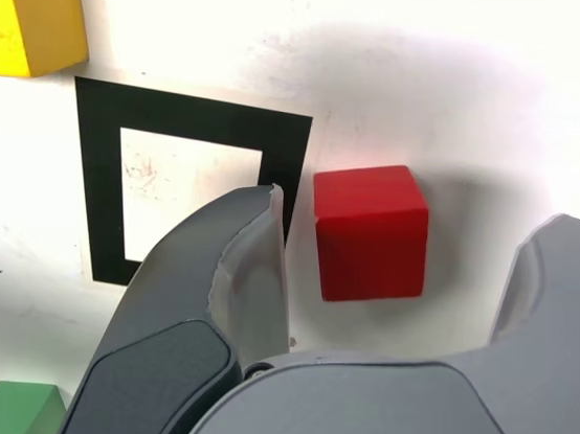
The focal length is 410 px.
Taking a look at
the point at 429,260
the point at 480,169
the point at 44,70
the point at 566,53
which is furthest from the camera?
the point at 429,260

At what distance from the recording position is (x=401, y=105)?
0.164 m

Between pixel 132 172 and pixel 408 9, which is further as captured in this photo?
pixel 132 172

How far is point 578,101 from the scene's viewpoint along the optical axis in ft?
0.531

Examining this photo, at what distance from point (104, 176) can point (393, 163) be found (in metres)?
0.128

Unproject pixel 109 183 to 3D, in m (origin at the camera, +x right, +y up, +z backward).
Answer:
(-0.082, 0.015, -0.184)

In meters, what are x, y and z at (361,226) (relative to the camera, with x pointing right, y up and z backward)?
(0.023, -0.003, -0.134)

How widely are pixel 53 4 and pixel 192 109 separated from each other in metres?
0.057

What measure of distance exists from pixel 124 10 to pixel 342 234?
0.114m

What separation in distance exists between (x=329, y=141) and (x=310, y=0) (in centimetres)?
5.3

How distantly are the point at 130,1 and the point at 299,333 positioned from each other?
17.5 cm

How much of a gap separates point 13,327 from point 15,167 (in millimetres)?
109

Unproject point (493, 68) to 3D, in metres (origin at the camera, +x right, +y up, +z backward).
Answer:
(0.076, 0.056, -0.157)

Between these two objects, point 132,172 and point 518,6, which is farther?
point 132,172

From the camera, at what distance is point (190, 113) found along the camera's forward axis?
0.549 feet

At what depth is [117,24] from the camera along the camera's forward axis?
15.1 centimetres

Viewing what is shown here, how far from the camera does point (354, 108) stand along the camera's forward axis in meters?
0.165

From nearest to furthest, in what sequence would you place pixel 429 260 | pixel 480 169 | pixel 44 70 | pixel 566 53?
pixel 44 70, pixel 566 53, pixel 480 169, pixel 429 260

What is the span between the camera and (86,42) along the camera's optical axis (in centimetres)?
15.3

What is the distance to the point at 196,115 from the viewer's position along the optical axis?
0.167 m

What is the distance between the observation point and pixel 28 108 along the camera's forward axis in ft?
0.549

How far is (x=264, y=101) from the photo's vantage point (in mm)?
164

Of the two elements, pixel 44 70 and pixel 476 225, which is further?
pixel 476 225
